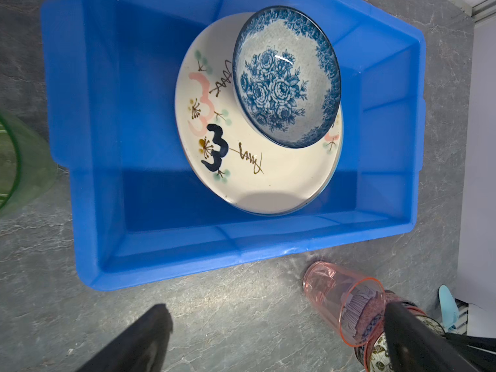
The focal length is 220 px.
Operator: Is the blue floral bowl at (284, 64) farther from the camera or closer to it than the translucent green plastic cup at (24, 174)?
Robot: Farther
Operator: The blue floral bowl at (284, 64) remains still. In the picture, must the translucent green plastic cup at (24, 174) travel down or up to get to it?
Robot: Up
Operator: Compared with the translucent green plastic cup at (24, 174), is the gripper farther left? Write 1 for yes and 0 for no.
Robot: 0
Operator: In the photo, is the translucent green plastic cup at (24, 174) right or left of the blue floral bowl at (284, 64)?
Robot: Left
